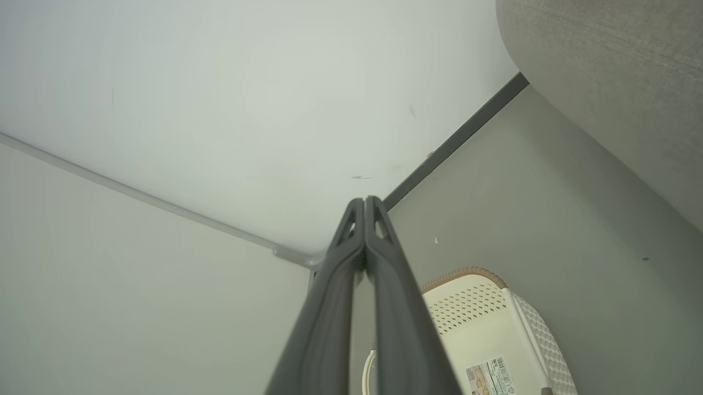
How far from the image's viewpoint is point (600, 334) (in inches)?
14.12

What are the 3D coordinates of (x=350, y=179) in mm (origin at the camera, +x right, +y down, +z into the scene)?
(1, -55, 840)

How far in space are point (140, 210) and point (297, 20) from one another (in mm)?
721

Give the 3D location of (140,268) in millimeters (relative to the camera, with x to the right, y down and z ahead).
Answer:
(-575, 197, 735)

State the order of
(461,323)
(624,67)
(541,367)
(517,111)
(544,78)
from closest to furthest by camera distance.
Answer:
(624,67)
(541,367)
(544,78)
(461,323)
(517,111)

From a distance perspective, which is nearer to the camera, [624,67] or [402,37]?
[624,67]

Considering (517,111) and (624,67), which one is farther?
(517,111)

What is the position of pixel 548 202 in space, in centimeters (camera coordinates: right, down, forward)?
(36.8, 1.1, 49.7)

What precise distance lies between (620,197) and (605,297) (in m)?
0.156

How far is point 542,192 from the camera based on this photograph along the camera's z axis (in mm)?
514

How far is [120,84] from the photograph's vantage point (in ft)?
2.045

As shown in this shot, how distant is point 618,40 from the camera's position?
18.6 cm

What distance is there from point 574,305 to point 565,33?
379 millimetres

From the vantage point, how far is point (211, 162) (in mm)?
785

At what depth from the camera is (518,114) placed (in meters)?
0.640

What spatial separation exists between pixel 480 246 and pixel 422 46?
1.477ft

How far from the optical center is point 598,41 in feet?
0.665

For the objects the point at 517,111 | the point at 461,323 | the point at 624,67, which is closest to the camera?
the point at 624,67

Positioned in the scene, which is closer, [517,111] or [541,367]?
[541,367]

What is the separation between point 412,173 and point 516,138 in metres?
0.291

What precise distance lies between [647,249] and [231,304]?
0.932 meters

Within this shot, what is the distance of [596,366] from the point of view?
13.72 inches

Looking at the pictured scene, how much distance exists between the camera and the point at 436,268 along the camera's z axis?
65.5cm
